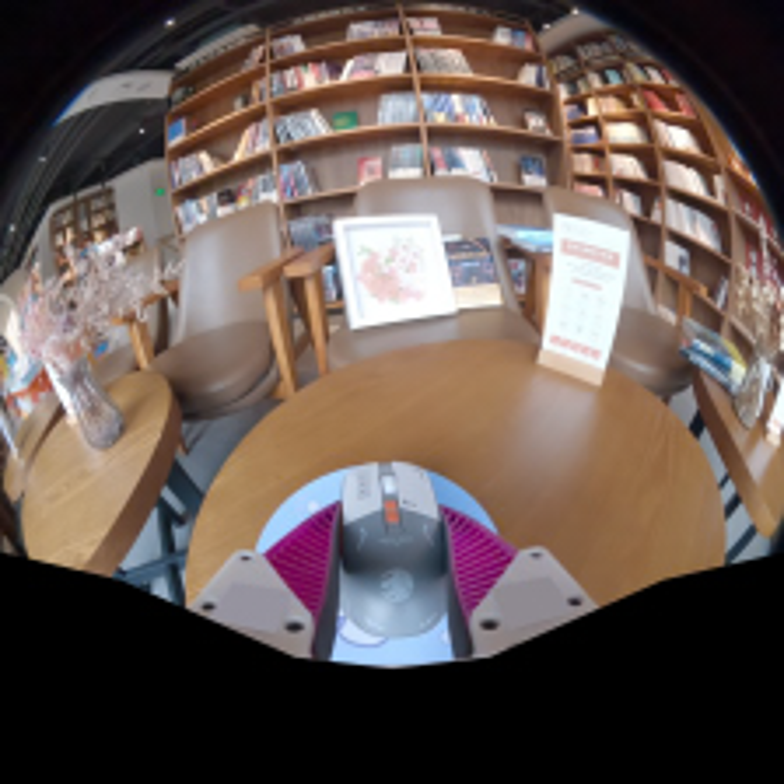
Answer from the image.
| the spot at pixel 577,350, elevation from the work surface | 3 cm. |
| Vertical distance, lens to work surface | 23 cm. |
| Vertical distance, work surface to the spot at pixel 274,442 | 0 cm. |
